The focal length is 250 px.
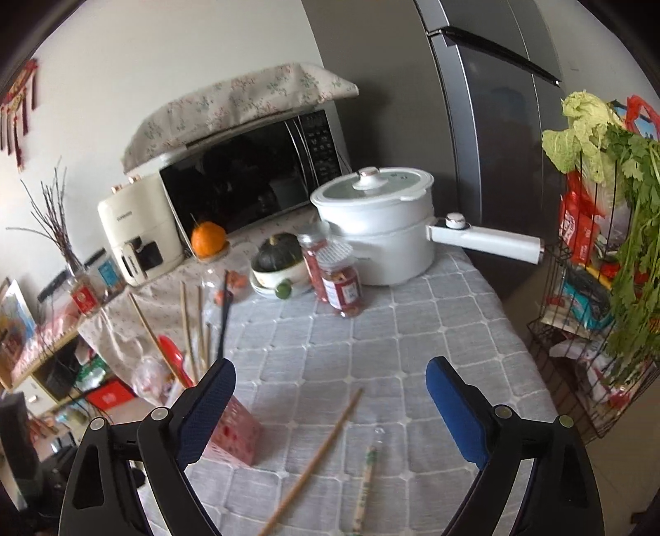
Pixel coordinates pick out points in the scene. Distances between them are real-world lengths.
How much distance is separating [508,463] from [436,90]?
633 mm

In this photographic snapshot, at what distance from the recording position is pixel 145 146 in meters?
0.376

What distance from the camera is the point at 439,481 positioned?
0.632 ft

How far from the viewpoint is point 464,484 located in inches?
7.06

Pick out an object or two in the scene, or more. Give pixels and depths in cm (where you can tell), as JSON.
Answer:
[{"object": "loose chopstick", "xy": [318, 457], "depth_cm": 25.1}, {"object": "wire vegetable rack", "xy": [598, 289]}, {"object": "holder", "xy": [235, 437], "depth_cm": 24.4}]

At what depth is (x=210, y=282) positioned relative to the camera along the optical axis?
0.534 metres

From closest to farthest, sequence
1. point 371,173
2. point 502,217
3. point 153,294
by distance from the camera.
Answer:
point 371,173
point 502,217
point 153,294

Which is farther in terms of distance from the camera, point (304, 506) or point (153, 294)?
point (153, 294)

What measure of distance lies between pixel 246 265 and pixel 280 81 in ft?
1.527

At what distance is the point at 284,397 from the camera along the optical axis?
1.105ft

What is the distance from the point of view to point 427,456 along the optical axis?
22.3 centimetres

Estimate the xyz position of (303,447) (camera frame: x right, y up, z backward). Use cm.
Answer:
(-3.5, -19.4, -26.9)

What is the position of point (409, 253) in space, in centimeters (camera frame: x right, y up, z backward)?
(13.5, 6.4, -42.6)

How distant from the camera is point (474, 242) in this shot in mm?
366

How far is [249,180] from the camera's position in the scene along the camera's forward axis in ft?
1.846

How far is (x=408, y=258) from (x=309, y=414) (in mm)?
301

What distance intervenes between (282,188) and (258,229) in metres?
0.130

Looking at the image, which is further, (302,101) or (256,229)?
(256,229)
